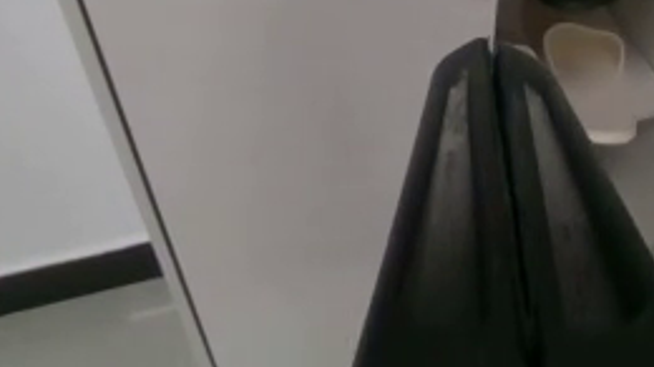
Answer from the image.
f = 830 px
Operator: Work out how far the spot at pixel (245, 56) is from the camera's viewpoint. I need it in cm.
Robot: 49cm
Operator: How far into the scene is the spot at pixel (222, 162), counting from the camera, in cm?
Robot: 56cm
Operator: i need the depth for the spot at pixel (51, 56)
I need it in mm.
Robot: 818mm
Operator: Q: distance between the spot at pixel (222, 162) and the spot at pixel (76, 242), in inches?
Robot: 21in
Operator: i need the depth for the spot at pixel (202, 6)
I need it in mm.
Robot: 458mm
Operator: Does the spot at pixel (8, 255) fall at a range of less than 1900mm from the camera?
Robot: yes
